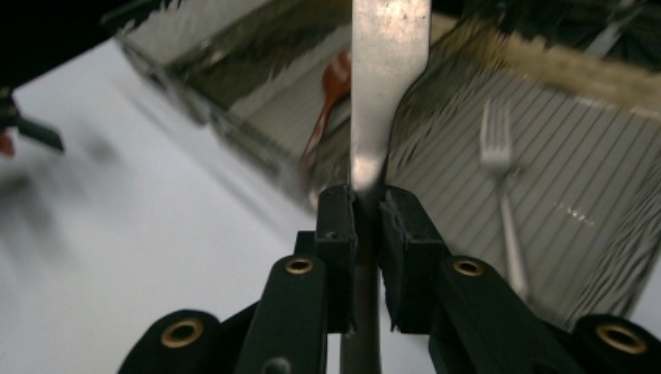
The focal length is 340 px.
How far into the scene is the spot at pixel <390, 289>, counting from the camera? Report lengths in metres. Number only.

0.08

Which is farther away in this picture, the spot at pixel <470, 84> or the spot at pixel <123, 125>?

spot at pixel <123, 125>

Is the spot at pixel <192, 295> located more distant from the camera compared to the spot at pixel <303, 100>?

nope

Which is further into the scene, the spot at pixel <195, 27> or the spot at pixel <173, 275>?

spot at pixel <195, 27>

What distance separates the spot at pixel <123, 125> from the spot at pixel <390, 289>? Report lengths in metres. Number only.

0.41

